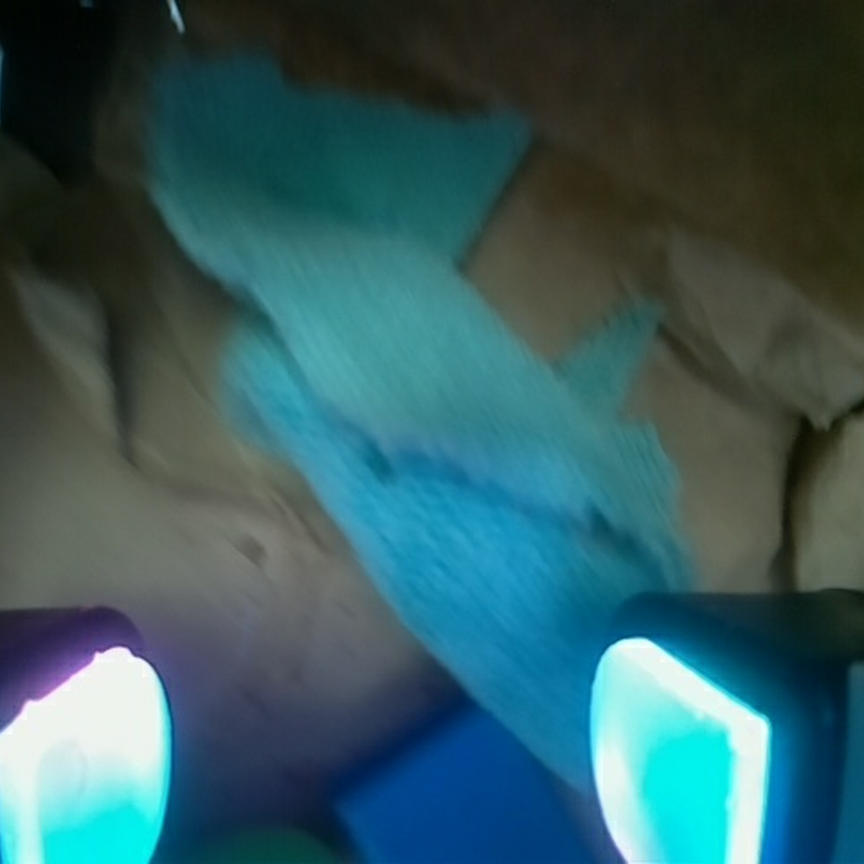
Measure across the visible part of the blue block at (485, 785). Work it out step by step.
True span ≈ 3.3 cm
Endpoints: (351, 785), (560, 785)
Span in the image = 560 - 351 = 209 px
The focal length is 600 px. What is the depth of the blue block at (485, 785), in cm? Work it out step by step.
Depth = focal length · true span / span in the image = 600 · 3.3 / 209 = 9.5 cm
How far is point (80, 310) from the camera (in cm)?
8.6
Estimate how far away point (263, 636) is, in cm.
10.5
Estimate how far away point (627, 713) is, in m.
0.074
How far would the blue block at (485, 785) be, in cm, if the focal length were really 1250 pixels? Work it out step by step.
Depth = focal length · true span / span in the image = 1250 · 3.3 / 209 = 19.7 cm
